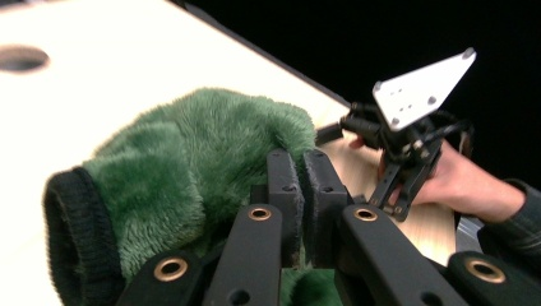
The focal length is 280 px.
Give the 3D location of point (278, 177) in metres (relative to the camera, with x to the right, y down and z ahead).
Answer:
(0.002, 0.008, 0.085)

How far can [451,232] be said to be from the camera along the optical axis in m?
0.336

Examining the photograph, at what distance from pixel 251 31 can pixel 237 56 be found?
42.26 inches

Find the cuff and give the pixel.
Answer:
[68, 235]

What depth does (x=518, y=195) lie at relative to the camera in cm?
29.4

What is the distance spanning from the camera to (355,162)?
14.14 inches

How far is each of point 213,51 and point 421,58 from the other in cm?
91.6

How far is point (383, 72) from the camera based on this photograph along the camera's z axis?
3.730ft

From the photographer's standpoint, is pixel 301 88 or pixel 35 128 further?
pixel 301 88

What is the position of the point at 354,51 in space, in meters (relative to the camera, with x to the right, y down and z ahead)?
(0.348, -0.425, 1.155)

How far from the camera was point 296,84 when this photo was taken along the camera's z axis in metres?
0.427

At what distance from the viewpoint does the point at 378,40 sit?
1075 millimetres

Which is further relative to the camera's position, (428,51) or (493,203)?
(428,51)

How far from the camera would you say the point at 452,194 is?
28.7 cm

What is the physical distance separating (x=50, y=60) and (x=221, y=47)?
0.704ft

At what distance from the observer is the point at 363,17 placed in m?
1.056

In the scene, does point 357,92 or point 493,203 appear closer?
point 493,203

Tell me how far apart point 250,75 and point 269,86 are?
1.24 inches
